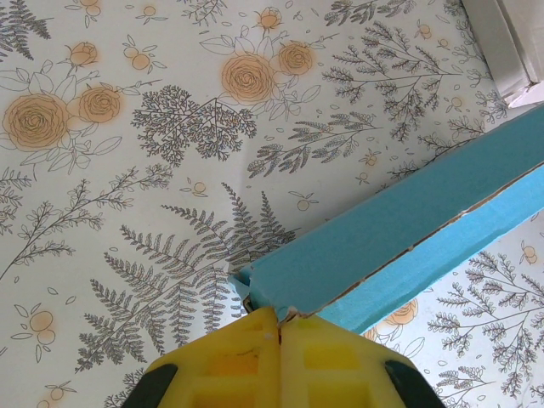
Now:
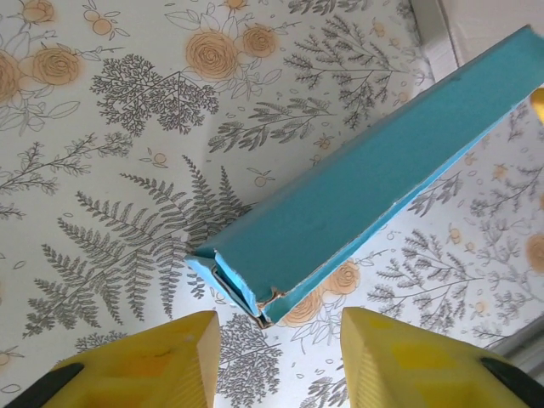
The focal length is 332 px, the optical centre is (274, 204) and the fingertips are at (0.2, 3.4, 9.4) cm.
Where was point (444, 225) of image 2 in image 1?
[515, 243]
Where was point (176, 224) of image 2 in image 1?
[218, 254]
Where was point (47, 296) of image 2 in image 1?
[96, 330]
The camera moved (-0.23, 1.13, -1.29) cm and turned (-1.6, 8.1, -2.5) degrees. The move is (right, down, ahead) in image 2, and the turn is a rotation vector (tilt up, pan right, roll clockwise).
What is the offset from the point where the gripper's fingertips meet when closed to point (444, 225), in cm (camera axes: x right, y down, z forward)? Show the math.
Same point in image 1: (515, 243)
Lens distortion: small
With the camera's turn undone = (515, 243) rotated by (1.6, -8.1, 2.5) degrees = (448, 239)
Disparity in y = 239 - 225 = 14 px
Pixels from centre = 239 - 204 = 35 px
Depth = (focal length * move down - pixels from centre * move ahead) / disparity = (332 * 1.13 - 35 * (-1.29)) / 14 = (375.16 - (-45.15)) / 14 = 420.31 / 14 = 30.0 cm
Right of the camera = (x - centre x) * depth / focal length = (444 - 274) * 30.0 / 332 = 15.4 cm
Down from the camera = (y - centre y) * depth / focal length = (225 - 204) * 30.0 / 332 = 1.9 cm
Offset = (right, down, depth) - fingertips = (15.4, 1.9, 30.0) - (0.2, 3.4, 9.4) = (15.2, -1.5, 20.6) cm
Would the fingertips close on that exact spot? no
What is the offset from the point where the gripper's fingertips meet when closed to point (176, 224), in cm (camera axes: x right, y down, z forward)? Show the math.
Same point in image 1: (218, 254)
Lens distortion: small
With the camera's turn undone = (218, 254) rotated by (1.6, -8.1, 2.5) degrees = (167, 243)
Disparity in y = 243 - 224 = 19 px
Pixels from centre = 243 - 204 = 39 px
Depth = (focal length * move down - pixels from centre * move ahead) / disparity = (332 * 1.13 - 39 * (-1.29)) / 19 = (375.16 - (-50.31)) / 19 = 425.47 / 19 = 22.4 cm
Right of the camera = (x - centre x) * depth / focal length = (176 - 274) * 22.4 / 332 = -6.6 cm
Down from the camera = (y - centre y) * depth / focal length = (224 - 204) * 22.4 / 332 = 1.3 cm
Offset = (right, down, depth) - fingertips = (-6.6, 1.3, 22.4) - (0.2, 3.4, 9.4) = (-6.8, -2.1, 13.0) cm
Would the fingertips close on that exact spot? no
